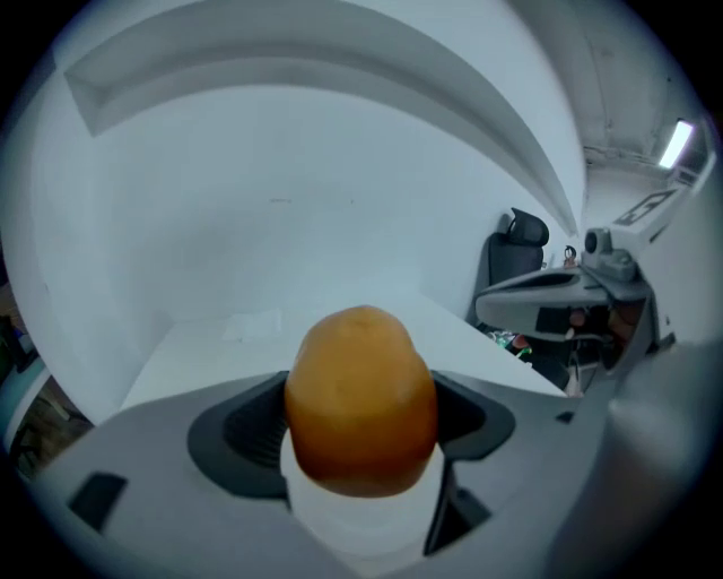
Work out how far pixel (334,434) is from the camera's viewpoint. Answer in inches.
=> 2.4
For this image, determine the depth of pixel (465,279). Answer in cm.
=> 70.2
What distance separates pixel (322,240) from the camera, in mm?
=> 414
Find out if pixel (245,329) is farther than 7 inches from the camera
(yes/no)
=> yes
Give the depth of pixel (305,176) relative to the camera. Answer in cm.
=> 33.7
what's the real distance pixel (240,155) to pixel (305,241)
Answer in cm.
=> 25.1
